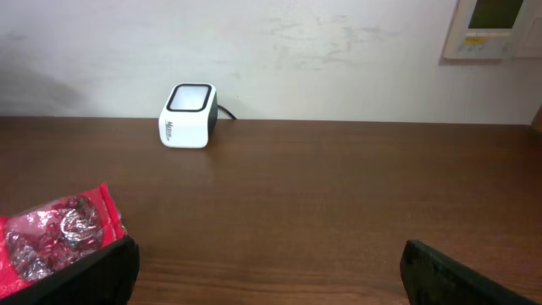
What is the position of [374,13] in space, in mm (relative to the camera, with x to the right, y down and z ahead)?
(203, -263, 521)

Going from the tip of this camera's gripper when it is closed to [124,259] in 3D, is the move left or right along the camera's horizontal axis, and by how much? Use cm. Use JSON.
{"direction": "left", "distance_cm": 4.5}

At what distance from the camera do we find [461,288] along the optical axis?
6.7 cm

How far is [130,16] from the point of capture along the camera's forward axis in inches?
21.14

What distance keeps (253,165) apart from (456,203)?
303 mm

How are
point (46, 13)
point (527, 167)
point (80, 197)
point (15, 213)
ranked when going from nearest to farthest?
point (80, 197) → point (15, 213) → point (527, 167) → point (46, 13)

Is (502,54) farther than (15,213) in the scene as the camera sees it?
Yes

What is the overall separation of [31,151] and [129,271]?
1.862 feet

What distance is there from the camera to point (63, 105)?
634 mm

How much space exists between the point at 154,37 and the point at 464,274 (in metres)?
0.620

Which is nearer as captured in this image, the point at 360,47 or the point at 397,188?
the point at 397,188

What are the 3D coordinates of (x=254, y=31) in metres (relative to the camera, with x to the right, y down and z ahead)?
(-0.028, -0.238, 0.544)

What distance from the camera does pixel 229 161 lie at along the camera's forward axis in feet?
1.554

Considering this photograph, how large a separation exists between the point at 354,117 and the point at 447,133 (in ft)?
0.633

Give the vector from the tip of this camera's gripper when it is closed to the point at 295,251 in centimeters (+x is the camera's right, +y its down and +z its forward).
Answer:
(3.1, 7.6, 21.1)

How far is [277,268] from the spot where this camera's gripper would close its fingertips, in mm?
211

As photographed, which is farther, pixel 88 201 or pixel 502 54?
pixel 502 54

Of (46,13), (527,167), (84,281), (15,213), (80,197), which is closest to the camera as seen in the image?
(84,281)

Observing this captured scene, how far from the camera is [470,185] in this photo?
0.417 meters

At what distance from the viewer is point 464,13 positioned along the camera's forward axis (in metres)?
0.509

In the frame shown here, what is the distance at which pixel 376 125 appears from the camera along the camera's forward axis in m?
0.606

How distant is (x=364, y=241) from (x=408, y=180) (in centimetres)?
16.5

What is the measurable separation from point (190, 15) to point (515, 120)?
744 millimetres

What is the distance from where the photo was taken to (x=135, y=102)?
62.6 cm

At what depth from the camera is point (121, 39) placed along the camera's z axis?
0.558 m

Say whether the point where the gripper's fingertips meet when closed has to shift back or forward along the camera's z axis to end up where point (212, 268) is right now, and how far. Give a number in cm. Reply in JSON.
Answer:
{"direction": "forward", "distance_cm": 19.2}

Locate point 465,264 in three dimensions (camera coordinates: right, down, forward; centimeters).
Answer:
(21.1, 12.1, 29.2)
